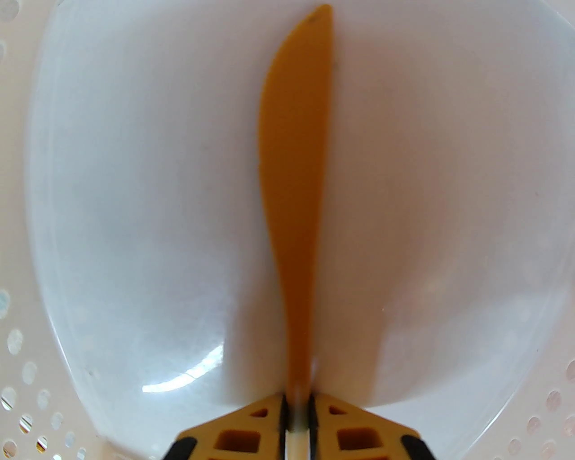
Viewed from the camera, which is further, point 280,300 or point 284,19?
point 280,300

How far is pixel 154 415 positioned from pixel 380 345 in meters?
0.088

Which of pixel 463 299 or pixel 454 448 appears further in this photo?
pixel 454 448

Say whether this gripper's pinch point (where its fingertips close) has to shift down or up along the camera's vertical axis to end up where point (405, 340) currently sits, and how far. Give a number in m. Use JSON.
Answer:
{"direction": "up", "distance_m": 0.023}

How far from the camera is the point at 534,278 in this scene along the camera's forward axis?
7.0cm

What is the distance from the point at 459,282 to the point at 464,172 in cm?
2.9

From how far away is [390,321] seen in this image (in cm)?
7.5

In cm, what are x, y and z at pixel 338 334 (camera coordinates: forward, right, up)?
(7.6, 1.2, -2.3)

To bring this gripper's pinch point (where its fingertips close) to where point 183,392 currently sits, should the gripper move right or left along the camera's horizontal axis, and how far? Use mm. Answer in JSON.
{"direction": "left", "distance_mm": 38}

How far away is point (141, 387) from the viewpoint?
0.287 ft

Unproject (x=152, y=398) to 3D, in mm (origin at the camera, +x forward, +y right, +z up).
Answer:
(89, -50, -54)

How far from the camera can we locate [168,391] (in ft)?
0.285

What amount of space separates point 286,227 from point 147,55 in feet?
0.172

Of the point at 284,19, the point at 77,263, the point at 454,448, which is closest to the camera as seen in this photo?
the point at 284,19

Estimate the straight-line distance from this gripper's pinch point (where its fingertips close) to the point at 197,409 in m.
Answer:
0.036

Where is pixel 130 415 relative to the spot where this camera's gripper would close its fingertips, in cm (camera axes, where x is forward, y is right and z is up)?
(0.5, -6.8, -2.0)

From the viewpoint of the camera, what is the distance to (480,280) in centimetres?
7.0

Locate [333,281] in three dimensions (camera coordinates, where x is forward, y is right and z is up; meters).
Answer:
(0.070, 0.010, -0.008)

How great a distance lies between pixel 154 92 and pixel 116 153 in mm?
17

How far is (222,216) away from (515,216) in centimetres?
7.6

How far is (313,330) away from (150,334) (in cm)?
4.7

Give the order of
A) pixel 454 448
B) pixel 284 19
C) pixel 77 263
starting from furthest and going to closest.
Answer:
1. pixel 454 448
2. pixel 77 263
3. pixel 284 19

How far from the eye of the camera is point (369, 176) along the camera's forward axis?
0.201ft

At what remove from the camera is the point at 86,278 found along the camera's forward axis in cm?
7.2

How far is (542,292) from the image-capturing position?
72 mm

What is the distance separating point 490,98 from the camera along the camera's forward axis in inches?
2.09

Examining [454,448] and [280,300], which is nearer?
[280,300]
